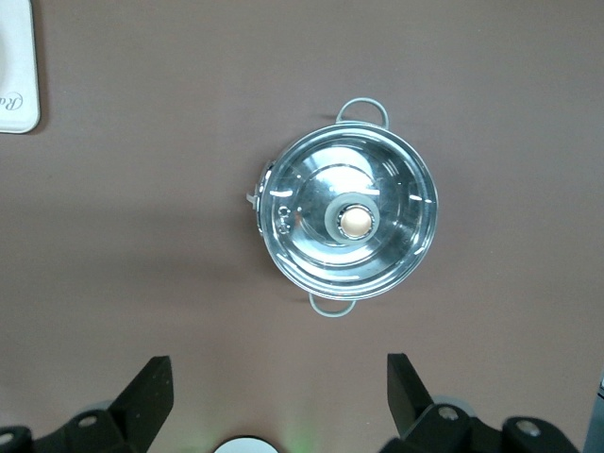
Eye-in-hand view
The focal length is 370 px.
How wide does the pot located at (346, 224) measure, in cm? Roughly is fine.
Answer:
24 cm
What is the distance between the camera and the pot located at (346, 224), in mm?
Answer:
443 mm
